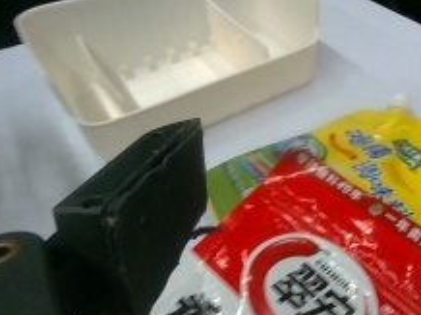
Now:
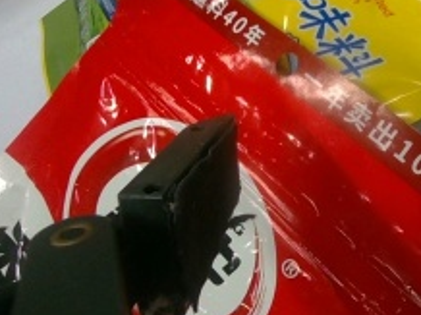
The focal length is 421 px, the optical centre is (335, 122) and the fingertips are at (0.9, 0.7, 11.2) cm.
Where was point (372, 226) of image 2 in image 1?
out of view
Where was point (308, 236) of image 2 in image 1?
[394, 292]
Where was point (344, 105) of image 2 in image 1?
[407, 229]
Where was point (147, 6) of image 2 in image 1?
[290, 175]
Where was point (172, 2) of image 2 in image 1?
[306, 174]
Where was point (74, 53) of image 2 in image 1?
[233, 196]
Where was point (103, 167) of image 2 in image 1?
[267, 259]
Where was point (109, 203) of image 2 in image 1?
[273, 280]
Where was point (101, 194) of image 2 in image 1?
[267, 275]
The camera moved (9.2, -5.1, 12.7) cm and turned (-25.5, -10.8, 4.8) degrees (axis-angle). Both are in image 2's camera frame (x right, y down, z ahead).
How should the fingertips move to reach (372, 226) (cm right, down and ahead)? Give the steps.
Match in image 1: out of view, so can't triangulate
Estimated depth ≈ 11.3 cm
Right of the camera = (x - centre x) * depth / focal length = (372 - 335) * 11.3 / 421 = 1.0 cm
Down from the camera = (y - centre y) * depth / focal length = (226 - 122) * 11.3 / 421 = 2.8 cm
From the fingertips = (right, down, depth) - fingertips = (1.0, 2.8, 11.3) - (0.9, 0.7, 11.2) = (0.1, 2.1, 0.1) cm
If I closed now, would that point be between the fingertips? no
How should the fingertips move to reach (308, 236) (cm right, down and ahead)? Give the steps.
Match in image 1: (394, 292)
Lens distortion: small
With the camera's turn undone = (394, 292) rotated by (25.5, 10.8, -4.8) degrees = (478, 90)
Parallax in x = 478 - 308 = 170 px
Pixels from centre = 478 - 335 = 143 px
Depth = (focal length * move right - pixels from centre * move ahead) / parallax = (421 * 9.2 - 143 * 12.7) / 170 = (3873.2 - 1816.1) / 170 = 2057.1 / 170 = 12.1 cm
Right of the camera = (x - centre x) * depth / focal length = (308 - 335) * 12.1 / 421 = -0.8 cm
Down from the camera = (y - centre y) * depth / focal length = (236 - 122) * 12.1 / 421 = 3.3 cm
From the fingertips = (right, down, depth) - fingertips = (-0.8, 3.3, 12.1) - (0.9, 0.7, 11.2) = (-1.7, 2.6, 0.9) cm
If I closed now, would that point be between the fingertips? no
